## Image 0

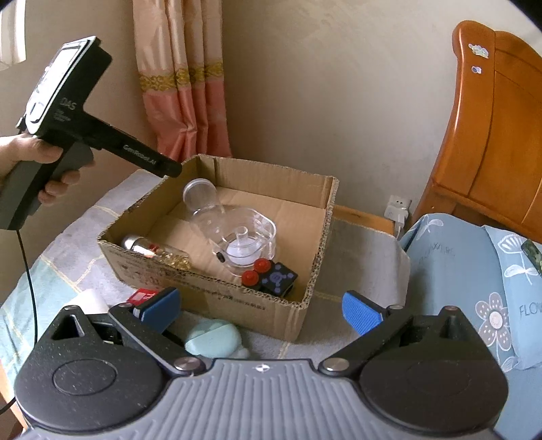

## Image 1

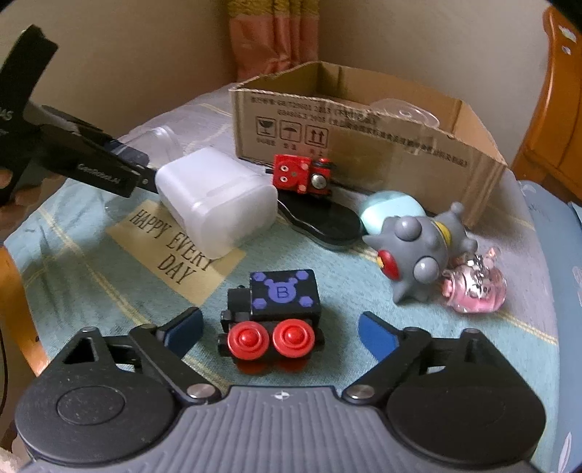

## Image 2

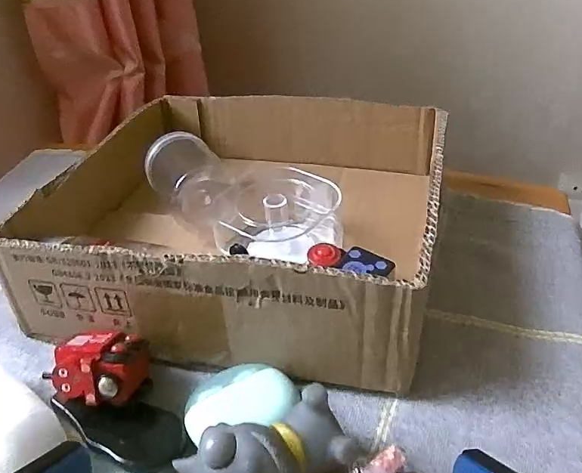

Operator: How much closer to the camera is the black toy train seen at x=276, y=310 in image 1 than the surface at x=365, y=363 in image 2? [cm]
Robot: 14.6 cm
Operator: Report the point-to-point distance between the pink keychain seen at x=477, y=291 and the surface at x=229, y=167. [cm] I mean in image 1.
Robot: around 19.2 cm
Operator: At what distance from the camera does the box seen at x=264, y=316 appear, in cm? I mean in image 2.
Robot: around 27.7 cm
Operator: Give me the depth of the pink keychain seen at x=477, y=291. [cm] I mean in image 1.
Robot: around 14.1 cm
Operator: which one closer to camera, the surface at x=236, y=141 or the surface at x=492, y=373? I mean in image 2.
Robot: the surface at x=492, y=373
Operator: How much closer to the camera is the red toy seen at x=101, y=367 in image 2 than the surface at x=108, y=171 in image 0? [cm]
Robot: 37.4 cm
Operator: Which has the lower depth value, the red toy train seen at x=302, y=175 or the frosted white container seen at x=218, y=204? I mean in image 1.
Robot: the frosted white container
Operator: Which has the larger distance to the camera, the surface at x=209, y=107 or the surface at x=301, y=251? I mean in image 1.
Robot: the surface at x=209, y=107
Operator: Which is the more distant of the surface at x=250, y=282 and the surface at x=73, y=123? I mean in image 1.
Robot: the surface at x=73, y=123
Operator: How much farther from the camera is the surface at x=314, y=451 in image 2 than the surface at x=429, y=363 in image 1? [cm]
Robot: 14.9 cm
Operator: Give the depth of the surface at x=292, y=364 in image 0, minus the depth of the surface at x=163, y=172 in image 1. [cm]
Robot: -13.4 cm
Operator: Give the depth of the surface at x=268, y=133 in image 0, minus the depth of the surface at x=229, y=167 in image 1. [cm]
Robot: 73.0 cm
